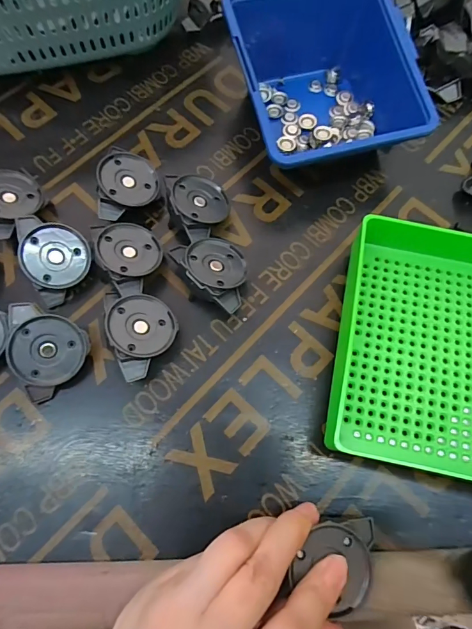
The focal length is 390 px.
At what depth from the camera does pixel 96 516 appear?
0.745ft

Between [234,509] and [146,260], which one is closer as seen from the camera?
[234,509]

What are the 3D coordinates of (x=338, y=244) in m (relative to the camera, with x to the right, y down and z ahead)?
(0.075, -0.051, 0.287)

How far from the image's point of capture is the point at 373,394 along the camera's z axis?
24.0 cm

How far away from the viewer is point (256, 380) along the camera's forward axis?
25.5cm

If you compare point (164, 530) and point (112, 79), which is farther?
point (112, 79)

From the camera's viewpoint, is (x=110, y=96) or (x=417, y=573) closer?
(x=417, y=573)

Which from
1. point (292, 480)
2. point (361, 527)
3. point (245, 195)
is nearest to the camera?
point (361, 527)

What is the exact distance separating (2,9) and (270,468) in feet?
1.34

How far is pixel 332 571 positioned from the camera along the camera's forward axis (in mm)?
194

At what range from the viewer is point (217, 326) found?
266mm

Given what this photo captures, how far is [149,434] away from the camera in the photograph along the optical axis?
24.3 cm

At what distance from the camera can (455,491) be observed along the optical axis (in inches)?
9.14

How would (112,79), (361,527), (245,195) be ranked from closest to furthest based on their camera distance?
(361,527) < (245,195) < (112,79)

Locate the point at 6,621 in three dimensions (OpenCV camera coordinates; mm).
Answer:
(-120, 160, 205)

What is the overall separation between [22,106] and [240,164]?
0.19 metres

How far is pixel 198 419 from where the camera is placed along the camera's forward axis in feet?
0.81

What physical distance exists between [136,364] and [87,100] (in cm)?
23.6

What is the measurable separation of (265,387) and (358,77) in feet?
0.91

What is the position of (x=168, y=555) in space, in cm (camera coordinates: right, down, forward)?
(-3.8, 13.6, 22.2)

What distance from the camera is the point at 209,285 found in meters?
0.25

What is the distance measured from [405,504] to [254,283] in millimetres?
166

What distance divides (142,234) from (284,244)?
101 millimetres
